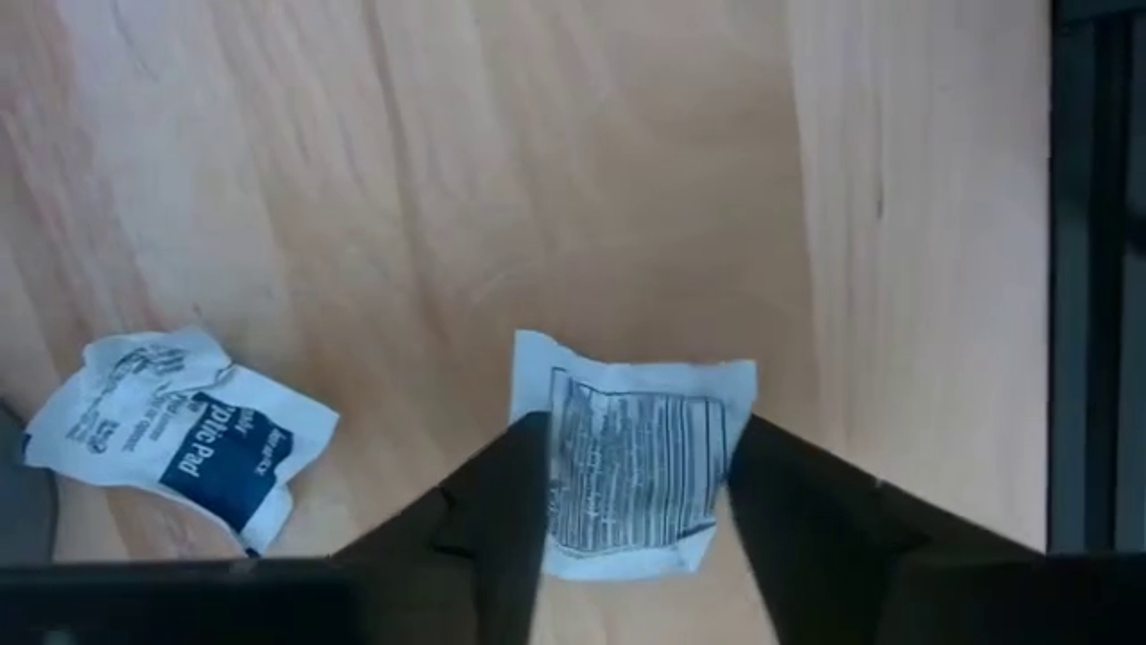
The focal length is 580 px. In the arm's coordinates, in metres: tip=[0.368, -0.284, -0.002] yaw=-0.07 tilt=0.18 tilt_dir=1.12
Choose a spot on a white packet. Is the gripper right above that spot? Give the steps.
White packet: at (636, 470)
Going straight down, the gripper lands at: (631, 429)
Offset right in the picture: about -0.001 m
Offset up in the picture: about -0.002 m
Picture right, in the arm's axes = (cos(yaw), sin(yaw)) = (cos(-0.07), sin(-0.07)) = (0.998, -0.070)
Picture up, in the arm's axes = (-sin(yaw), cos(yaw)) = (0.070, 0.998)
Move = offset right * picture right + offset up * picture up = -0.001 * (0.998, -0.070) + (-0.002) * (0.070, 0.998) = (-0.001, -0.002) m
New position = tip + move = (0.368, -0.284) + (-0.001, -0.002) = (0.367, -0.286) m
Length of the move = sqrt((-0.001)^2 + (-0.002)^2) = 0.002 m
Lined up (within 0.02 m)? 0.002 < 0.02, so yes
